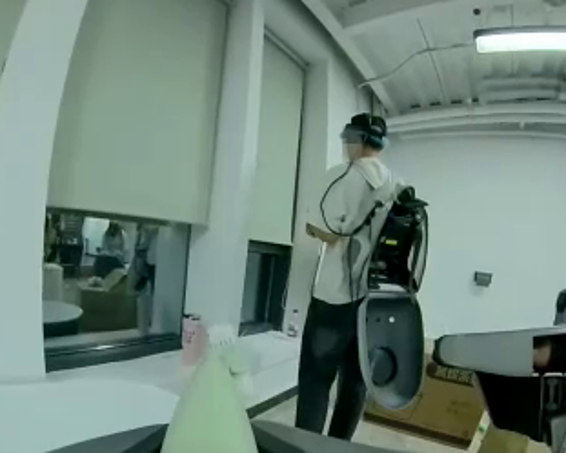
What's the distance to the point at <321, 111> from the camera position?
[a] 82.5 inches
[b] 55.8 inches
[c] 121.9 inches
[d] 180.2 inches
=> a
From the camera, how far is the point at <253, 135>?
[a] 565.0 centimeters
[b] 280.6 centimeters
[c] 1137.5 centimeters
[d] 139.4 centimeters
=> d
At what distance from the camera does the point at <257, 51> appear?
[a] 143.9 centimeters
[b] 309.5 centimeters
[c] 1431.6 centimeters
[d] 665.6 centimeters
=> a
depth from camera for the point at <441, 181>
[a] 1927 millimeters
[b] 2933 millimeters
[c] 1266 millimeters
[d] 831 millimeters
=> b
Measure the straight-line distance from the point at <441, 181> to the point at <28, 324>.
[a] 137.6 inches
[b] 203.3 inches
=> a
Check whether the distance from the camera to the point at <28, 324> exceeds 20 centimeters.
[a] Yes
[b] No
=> a
